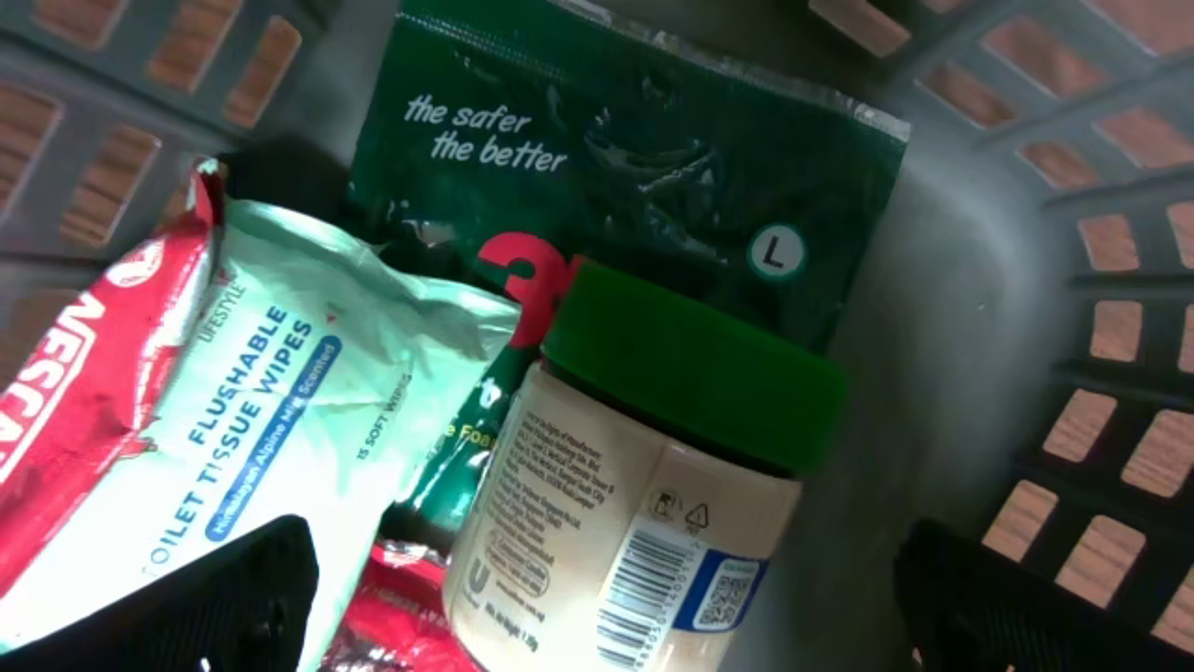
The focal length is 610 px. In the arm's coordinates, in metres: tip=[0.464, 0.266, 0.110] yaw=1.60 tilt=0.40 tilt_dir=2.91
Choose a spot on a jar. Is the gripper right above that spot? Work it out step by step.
Jar: pixel (642, 488)
Spot straight below the gripper: (588, 519)
Gap right in the image ≈ 0.009 m
Gap up in the image ≈ 0.007 m
Image right, in the arm's axes = (cos(yaw), sin(yaw)) = (cos(1.60), sin(1.60)) = (-0.029, 1.000)
Image up, in the arm's axes = (-sin(yaw), cos(yaw)) = (-1.000, -0.029)
Move = gap right · image right + gap up · image up = 0.009 · (-0.029, 1.000) + 0.007 · (-1.000, -0.029) = (-0.007, 0.009) m
New position = tip + move = (0.464, 0.266) + (-0.007, 0.009) = (0.457, 0.275) m
Distance to move = √((-0.007)² + 0.009²) = 0.011 m
Lined up (within 0.02 m)? 0.011 < 0.02, so yes
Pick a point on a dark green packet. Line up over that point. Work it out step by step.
Dark green packet: pixel (635, 168)
Spot straight below the gripper: (588, 519)
Gap right in the image ≈ 0.017 m
Gap up in the image ≈ 0.075 m
Image right, in the arm's axes = (cos(yaw), sin(yaw)) = (cos(1.60), sin(1.60)) = (-0.029, 1.000)
Image up, in the arm's axes = (-sin(yaw), cos(yaw)) = (-1.000, -0.029)
Move = gap right · image right + gap up · image up = 0.017 · (-0.029, 1.000) + 0.075 · (-1.000, -0.029) = (-0.075, 0.015) m
New position = tip + move = (0.464, 0.266) + (-0.075, 0.015) = (0.389, 0.281) m
Distance to move = √((-0.075)² + 0.015²) = 0.076 m
Lined up before the move (within 0.02 m)? 0.076 ≥ 0.02, so no
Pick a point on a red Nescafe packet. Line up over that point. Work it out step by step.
Red Nescafe packet: pixel (56, 504)
Spot straight below the gripper: (588, 519)
Gap right in the image ≈ -0.102 m
Gap up in the image ≈ -0.001 m
Image right, in the arm's axes = (cos(yaw), sin(yaw)) = (cos(1.60), sin(1.60)) = (-0.029, 1.000)
Image up, in the arm's axes = (-sin(yaw), cos(yaw)) = (-1.000, -0.029)
Move = gap right · image right + gap up · image up = -0.102 · (-0.029, 1.000) + (-0.001) · (-1.000, -0.029) = (0.004, -0.102) m
New position = tip + move = (0.464, 0.266) + (0.004, -0.102) = (0.468, 0.164) m
Distance to move = √(0.004² + (-0.102)²) = 0.102 m
Lined up before the move (within 0.02 m)? 0.102 ≥ 0.02, so no
